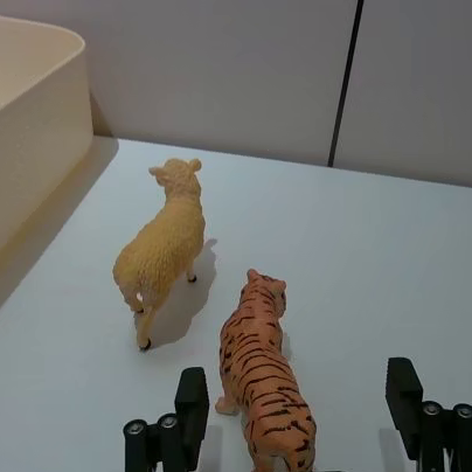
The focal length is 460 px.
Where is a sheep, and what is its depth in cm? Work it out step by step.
Location: (165, 245)
Endpoints: (131, 239), (193, 263)
Apparent size = sqrt((193 - 131)^2 + (263 - 239)^2) = 66 px
Real size ≈ 3.2 cm
Distance from the camera = focal length * real size / apparent size = 460 * 3.2 / 66 = 22.3 cm
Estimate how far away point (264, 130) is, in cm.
39.1
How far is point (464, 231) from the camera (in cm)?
35.1
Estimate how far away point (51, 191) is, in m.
0.306
